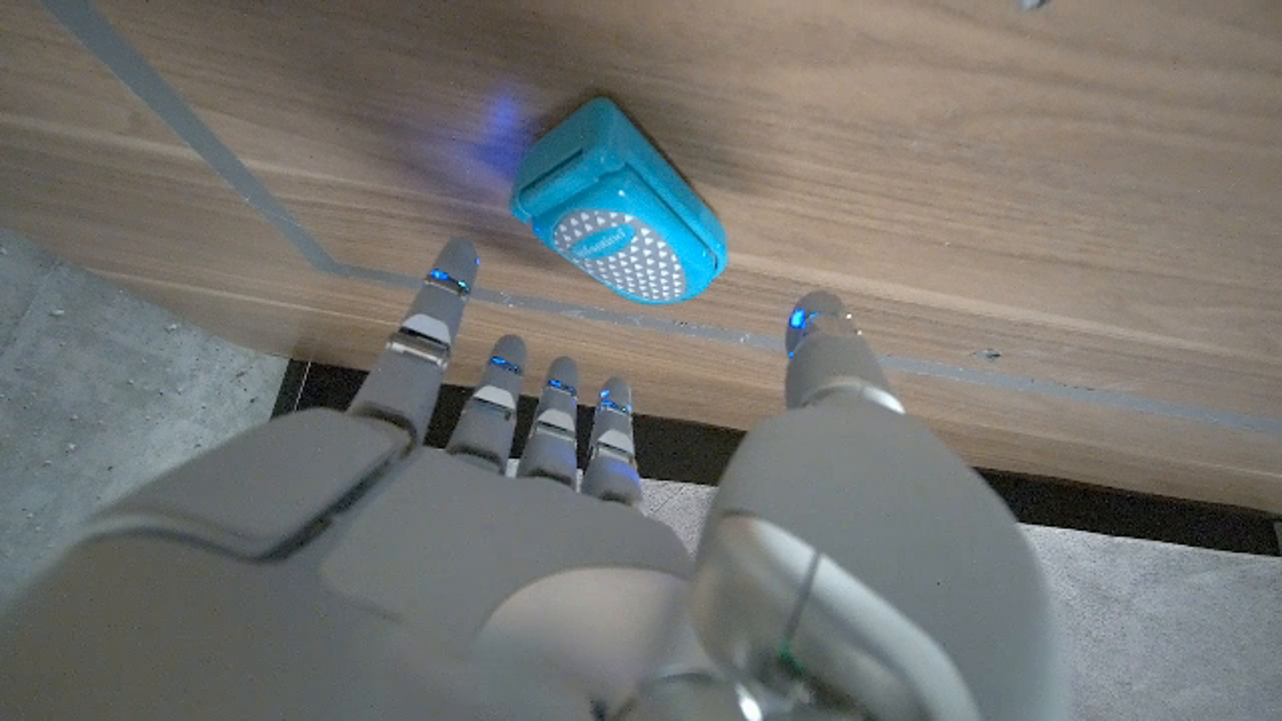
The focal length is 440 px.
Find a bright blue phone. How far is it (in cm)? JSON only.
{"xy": [615, 197], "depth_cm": 14.2}
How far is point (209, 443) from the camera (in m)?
0.502
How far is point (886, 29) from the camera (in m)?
0.116
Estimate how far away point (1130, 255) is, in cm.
17.8
